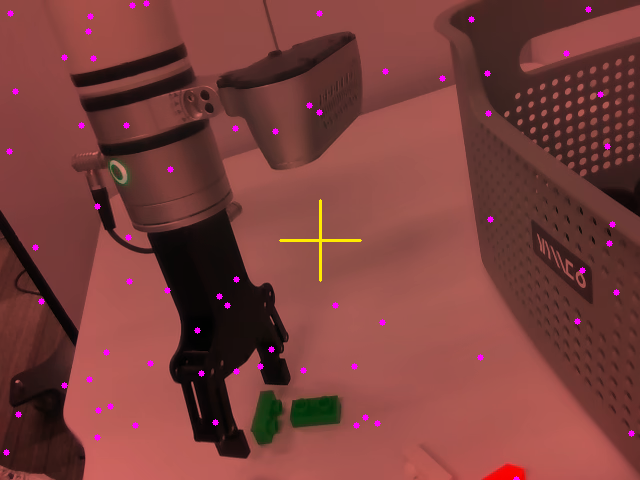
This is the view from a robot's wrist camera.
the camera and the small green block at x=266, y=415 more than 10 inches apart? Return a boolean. true
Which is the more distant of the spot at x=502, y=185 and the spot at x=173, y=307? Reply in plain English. It's the spot at x=173, y=307.
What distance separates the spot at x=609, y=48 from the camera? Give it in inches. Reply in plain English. It's roughly 17.7 inches from the lens.
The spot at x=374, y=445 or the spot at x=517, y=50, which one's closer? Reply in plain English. The spot at x=374, y=445 is the nearer one.
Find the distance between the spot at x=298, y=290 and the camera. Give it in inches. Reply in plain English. Around 20.2 inches.
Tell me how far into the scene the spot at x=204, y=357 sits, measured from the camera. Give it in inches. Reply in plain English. Approximately 12.8 inches.
